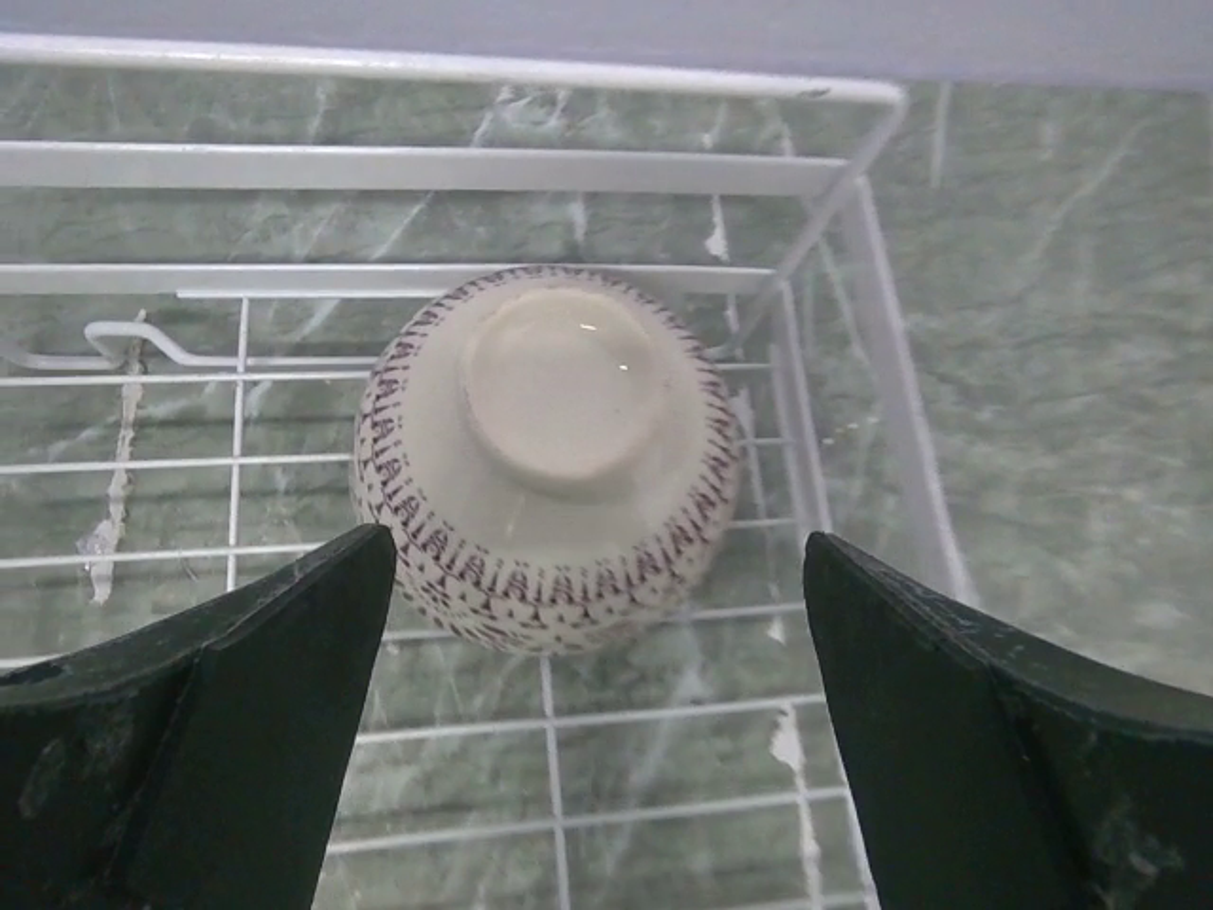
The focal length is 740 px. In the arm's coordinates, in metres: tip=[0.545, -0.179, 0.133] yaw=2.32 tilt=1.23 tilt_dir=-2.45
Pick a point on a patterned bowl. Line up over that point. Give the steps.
Patterned bowl: at (550, 455)
Spot straight below the gripper: (594, 581)
Offset right in the image ≈ -0.012 m
Offset up in the image ≈ 0.024 m
Image right, in the arm's axes = (cos(yaw), sin(yaw)) = (cos(2.32), sin(2.32)) = (-0.681, 0.732)
Image up, in the arm's axes = (-sin(yaw), cos(yaw)) = (-0.732, -0.681)
Move = offset right × image right + offset up × image up = -0.012 × (-0.681, 0.732) + 0.024 × (-0.732, -0.681) = (-0.009, -0.025) m
Goal = tip + move = (0.545, -0.179) + (-0.009, -0.025) = (0.536, -0.204) m
Distance to move = √((-0.009)² + (-0.025)²) = 0.027 m
Lined up before the move (within 0.02 m)? 0.027 ≥ 0.02, so no
